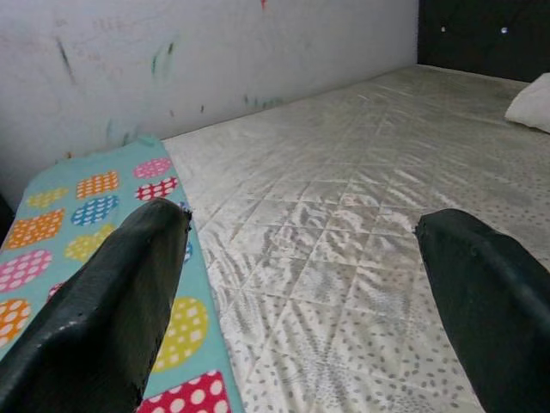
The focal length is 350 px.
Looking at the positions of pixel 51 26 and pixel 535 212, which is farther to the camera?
pixel 51 26

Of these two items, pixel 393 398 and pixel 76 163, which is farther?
pixel 76 163

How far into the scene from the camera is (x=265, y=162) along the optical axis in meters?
1.019

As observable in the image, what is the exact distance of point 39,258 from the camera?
2.607ft

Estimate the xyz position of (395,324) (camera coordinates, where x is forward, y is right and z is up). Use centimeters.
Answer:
(50.1, 17.6, -17.5)

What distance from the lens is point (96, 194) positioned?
3.329 ft

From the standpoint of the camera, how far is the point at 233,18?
4.167ft

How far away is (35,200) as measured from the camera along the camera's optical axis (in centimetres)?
103.4

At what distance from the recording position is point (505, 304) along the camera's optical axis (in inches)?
2.65

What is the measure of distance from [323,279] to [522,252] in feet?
1.779

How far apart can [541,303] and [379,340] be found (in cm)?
47.0

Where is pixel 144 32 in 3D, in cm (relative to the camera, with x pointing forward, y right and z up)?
(119.5, -44.4, 58.7)

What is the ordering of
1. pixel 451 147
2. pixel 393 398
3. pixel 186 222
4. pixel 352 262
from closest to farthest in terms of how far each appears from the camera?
pixel 186 222 → pixel 393 398 → pixel 352 262 → pixel 451 147

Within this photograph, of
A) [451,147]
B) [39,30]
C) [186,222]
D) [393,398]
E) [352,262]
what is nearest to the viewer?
[186,222]

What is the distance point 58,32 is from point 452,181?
48.95 inches

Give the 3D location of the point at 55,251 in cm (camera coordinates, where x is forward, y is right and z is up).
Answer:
(80.8, -50.7, -11.3)

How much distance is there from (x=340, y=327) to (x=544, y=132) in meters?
0.814

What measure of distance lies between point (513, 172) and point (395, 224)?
0.325 metres

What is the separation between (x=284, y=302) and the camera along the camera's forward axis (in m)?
0.574

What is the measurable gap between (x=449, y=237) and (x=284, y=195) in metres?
0.763

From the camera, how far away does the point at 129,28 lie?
1.174 m

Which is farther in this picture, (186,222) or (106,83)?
(106,83)

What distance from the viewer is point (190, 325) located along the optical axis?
22.24 inches
